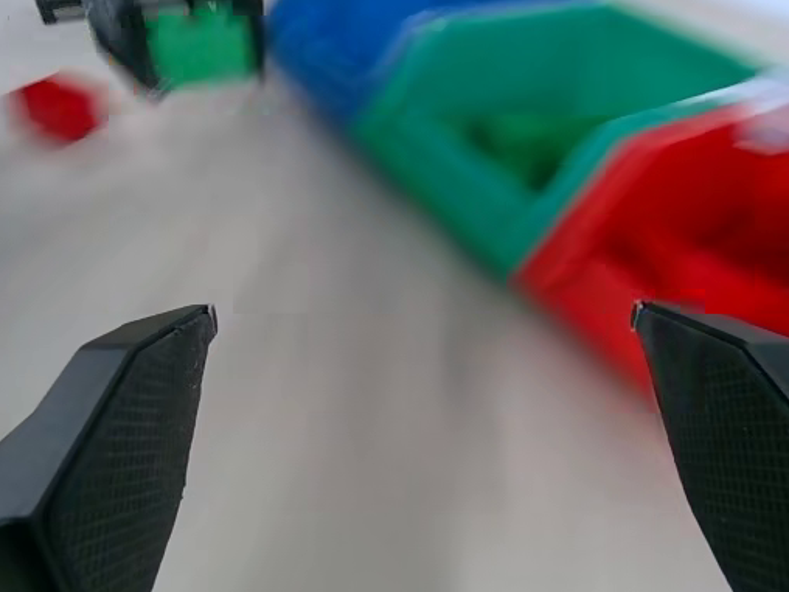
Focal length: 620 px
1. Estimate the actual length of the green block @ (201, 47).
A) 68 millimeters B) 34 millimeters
B)
